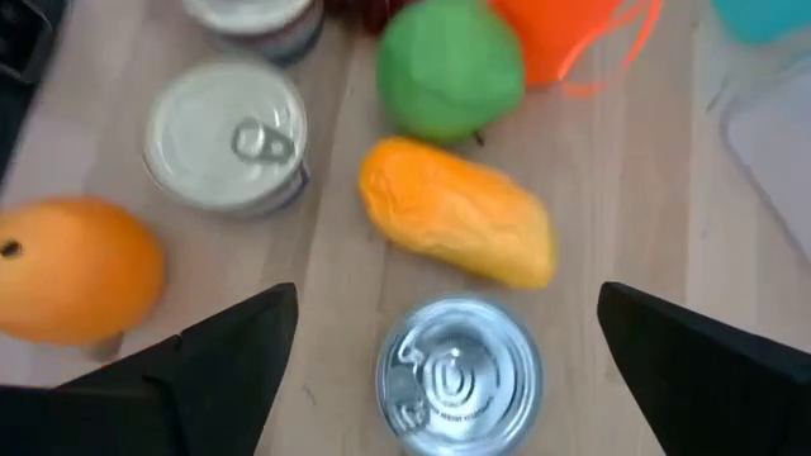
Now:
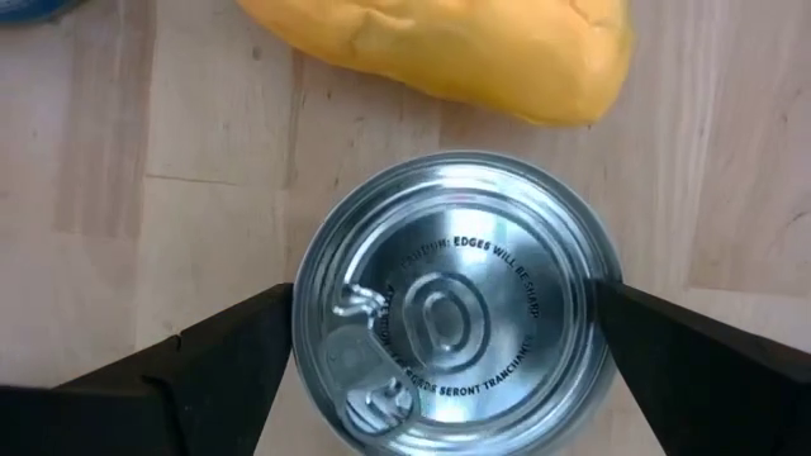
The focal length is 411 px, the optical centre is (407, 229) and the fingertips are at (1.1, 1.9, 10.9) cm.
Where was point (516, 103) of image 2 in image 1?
[501, 277]
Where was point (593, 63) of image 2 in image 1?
[537, 264]
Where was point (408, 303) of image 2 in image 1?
[434, 365]
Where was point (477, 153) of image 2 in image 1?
[473, 297]
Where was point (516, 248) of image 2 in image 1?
[489, 344]
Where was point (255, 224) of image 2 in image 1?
[359, 328]
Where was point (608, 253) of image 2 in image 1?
[538, 354]
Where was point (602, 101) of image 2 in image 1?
[544, 280]
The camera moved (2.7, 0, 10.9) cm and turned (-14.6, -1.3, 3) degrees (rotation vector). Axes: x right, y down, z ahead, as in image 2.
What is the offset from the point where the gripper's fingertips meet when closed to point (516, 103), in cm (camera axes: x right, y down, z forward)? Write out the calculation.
Match in image 1: (501, 277)
Lens distortion: small
With the camera's turn undone = (501, 277) rotated by (14.6, 1.3, -3) degrees = (511, 166)
Shift in y = 166 − 103 = 63 px
Pixels from centre = 166 − 229 = -63 px
Depth = (focal length × move down − pixels from centre × move ahead) / shift = (411 × 0 − (-63) × 10.9) / 63 = (0 − (-686.7)) / 63 = 686.7 / 63 = 10.9 cm
Right of the camera = (x − centre x) × depth / focal length = (516 − 407) × 10.9 / 411 = 2.9 cm
Down from the camera = (y − centre y) × depth / focal length = (103 − 229) × 10.9 / 411 = -3.3 cm
From the fingertips = (right, down, depth) − fingertips = (2.9, -3.3, 10.9) − (1.1, 1.9, 10.9) = (1.8, -5.2, 0.0) cm
Between the fingers? no
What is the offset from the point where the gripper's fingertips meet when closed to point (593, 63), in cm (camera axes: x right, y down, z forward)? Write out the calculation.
Match in image 1: (537, 264)
Lens distortion: small
With the camera's turn undone = (537, 264) rotated by (14.6, 1.3, -3) degrees = (548, 151)
Shift in y = 151 − 63 = 88 px
Pixels from centre = 151 − 229 = -78 px
Depth = (focal length × move down − pixels from centre × move ahead) / shift = (411 × 0 − (-78) × 10.9) / 88 = (0 − (-850.2)) / 88 = 850.2 / 88 = 9.7 cm
Right of the camera = (x − centre x) × depth / focal length = (593 − 407) × 9.7 / 411 = 4.4 cm
Down from the camera = (y − centre y) × depth / focal length = (63 − 229) × 9.7 / 411 = -3.9 cm
From the fingertips = (right, down, depth) − fingertips = (4.4, -3.9, 9.7) − (1.1, 1.9, 10.9) = (3.3, -5.8, -1.2) cm
Between the fingers? no
